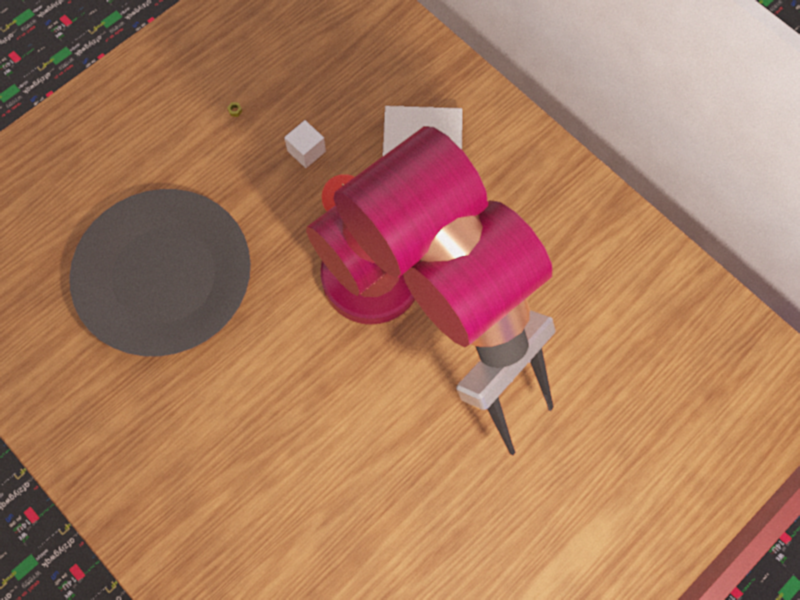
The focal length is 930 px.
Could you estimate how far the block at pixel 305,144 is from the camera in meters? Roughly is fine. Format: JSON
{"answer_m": 1.4}
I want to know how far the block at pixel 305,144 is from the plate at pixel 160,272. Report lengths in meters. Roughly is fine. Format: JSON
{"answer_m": 0.3}
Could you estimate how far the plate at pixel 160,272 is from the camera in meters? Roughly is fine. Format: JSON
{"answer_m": 1.3}
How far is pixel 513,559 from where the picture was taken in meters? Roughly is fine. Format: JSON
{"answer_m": 1.2}
